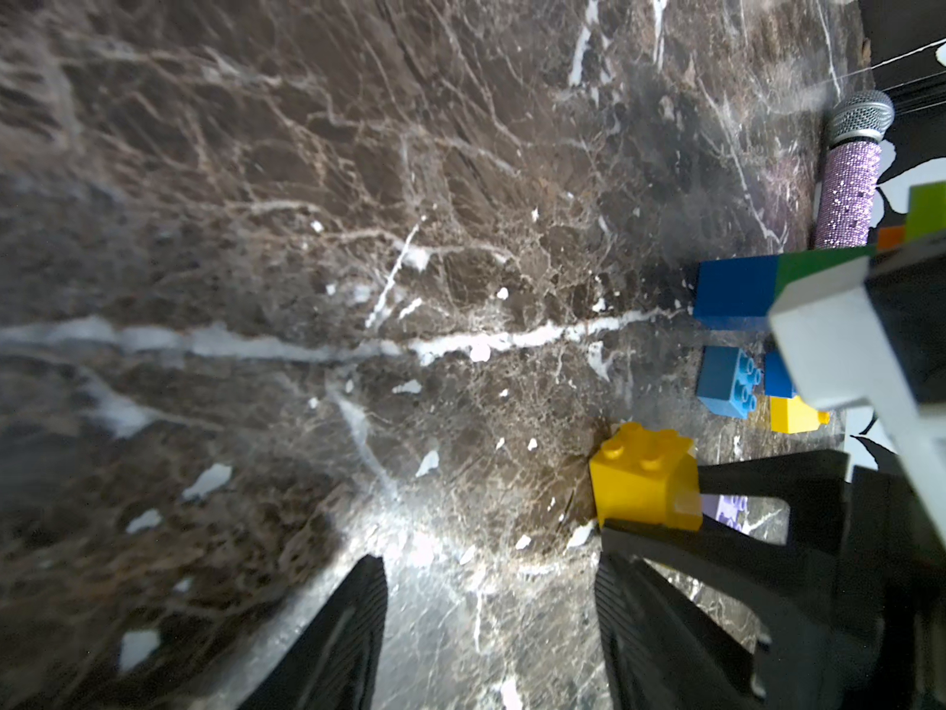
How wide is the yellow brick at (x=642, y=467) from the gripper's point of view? 43 mm or so.
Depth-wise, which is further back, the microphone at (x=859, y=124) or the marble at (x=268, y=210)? That would be the microphone.
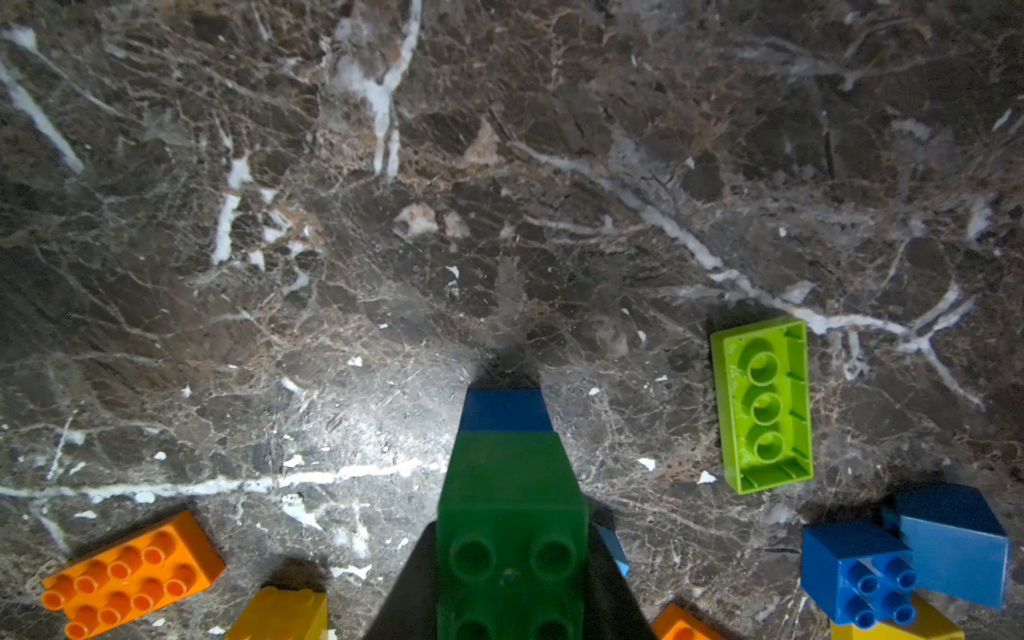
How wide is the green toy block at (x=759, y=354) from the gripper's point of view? 35 mm or so.
